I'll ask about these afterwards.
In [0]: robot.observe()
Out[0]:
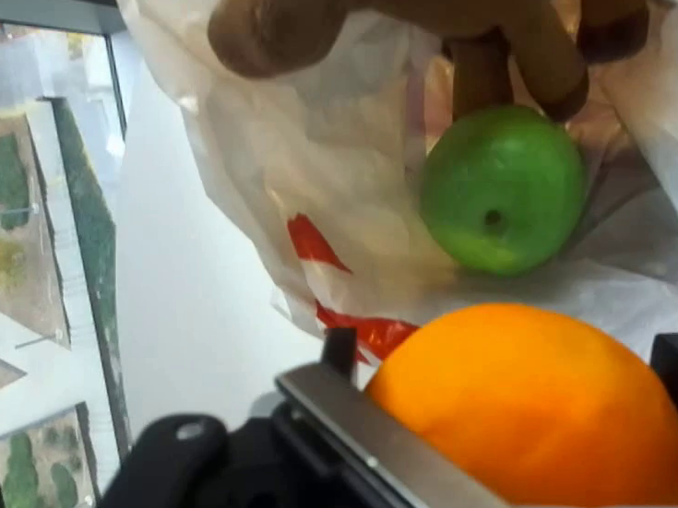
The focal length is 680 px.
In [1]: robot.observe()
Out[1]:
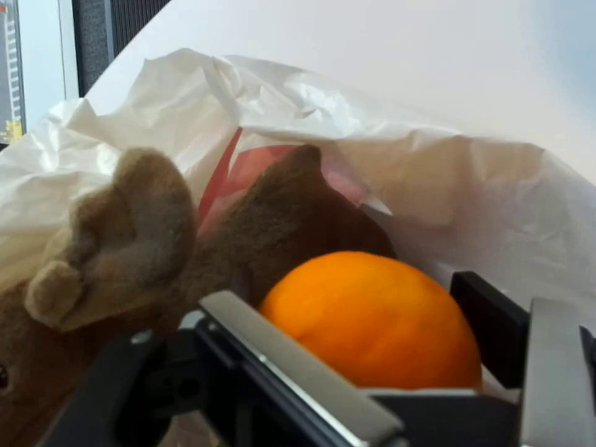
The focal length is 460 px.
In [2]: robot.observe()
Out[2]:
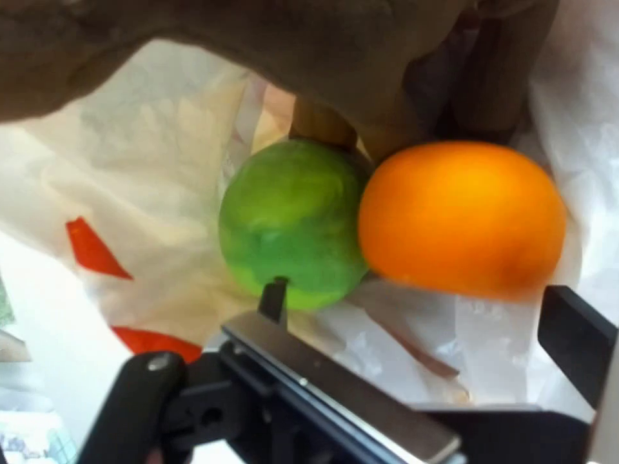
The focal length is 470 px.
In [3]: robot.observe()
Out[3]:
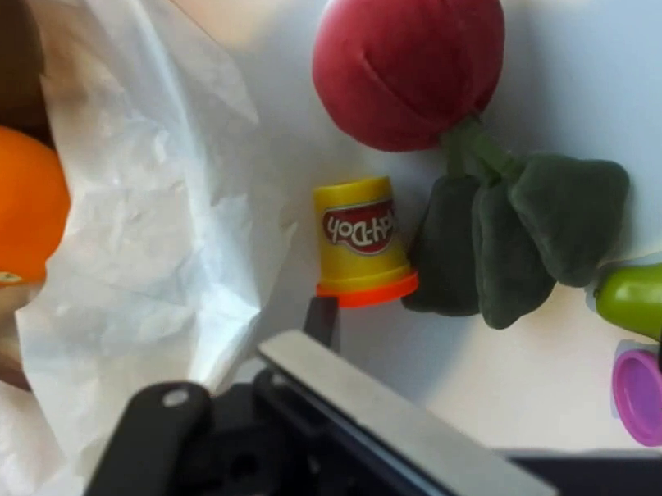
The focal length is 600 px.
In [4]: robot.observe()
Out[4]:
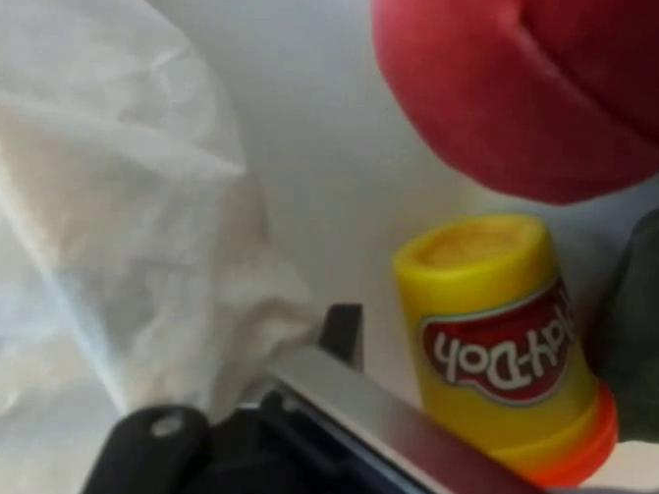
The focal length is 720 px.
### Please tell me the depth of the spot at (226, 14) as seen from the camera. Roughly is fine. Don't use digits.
seventeen centimetres

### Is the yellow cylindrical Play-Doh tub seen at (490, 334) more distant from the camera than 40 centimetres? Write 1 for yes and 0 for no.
0

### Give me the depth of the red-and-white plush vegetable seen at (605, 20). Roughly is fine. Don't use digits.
ten centimetres

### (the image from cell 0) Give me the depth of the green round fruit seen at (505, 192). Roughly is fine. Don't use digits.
twenty-nine centimetres

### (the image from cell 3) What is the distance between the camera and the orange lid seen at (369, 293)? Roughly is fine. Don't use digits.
twenty-eight centimetres

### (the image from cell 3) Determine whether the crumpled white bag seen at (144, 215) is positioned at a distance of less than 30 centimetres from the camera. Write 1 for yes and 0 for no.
1

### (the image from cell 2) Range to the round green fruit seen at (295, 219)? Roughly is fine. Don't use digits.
nineteen centimetres

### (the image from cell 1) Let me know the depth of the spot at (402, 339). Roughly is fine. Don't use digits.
twelve centimetres

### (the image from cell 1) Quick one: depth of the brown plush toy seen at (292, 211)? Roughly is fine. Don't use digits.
seventeen centimetres

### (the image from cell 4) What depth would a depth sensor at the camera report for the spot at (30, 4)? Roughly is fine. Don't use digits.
fourteen centimetres

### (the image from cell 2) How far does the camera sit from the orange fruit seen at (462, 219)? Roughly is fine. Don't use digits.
sixteen centimetres

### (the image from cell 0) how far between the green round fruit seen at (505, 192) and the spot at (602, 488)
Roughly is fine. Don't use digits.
nineteen centimetres

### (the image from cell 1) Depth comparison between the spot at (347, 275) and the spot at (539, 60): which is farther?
the spot at (539, 60)

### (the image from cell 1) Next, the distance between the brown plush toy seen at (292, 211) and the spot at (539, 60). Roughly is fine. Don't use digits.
fifteen centimetres

